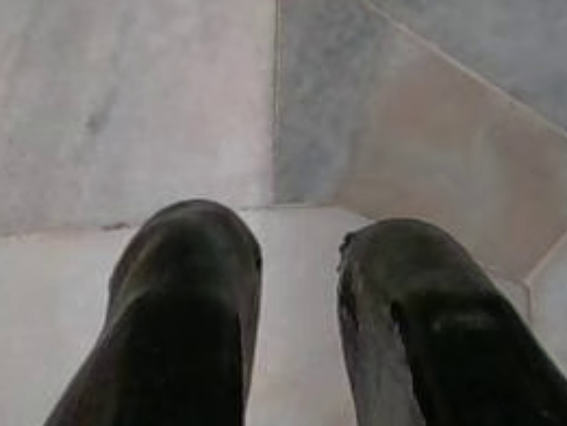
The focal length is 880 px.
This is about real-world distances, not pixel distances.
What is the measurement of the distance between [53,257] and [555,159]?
0.390m

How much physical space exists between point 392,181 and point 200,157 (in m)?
0.147

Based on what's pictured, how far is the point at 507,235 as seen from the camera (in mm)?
660

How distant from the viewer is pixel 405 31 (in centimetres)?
68.0

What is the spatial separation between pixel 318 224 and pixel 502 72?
186 mm

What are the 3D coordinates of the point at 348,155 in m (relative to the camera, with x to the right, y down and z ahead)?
(0.049, -0.045, 0.667)

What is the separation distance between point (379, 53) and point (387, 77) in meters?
0.020

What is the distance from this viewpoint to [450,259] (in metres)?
0.086

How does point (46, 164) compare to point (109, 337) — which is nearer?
point (109, 337)

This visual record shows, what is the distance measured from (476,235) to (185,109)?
0.794 ft

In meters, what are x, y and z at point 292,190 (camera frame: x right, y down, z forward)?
(0.006, -0.018, 0.663)

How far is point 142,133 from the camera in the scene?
0.670 meters

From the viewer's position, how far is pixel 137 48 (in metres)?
0.679

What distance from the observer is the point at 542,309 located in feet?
2.147

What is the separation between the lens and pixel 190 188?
664mm

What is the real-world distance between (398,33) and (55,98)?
0.897 ft

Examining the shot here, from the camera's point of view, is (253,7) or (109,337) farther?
(253,7)

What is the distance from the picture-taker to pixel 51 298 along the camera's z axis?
0.652m

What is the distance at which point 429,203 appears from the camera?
0.662m

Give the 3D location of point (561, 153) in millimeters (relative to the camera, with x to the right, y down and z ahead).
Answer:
(211, -46, 669)

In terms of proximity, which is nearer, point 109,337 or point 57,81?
point 109,337
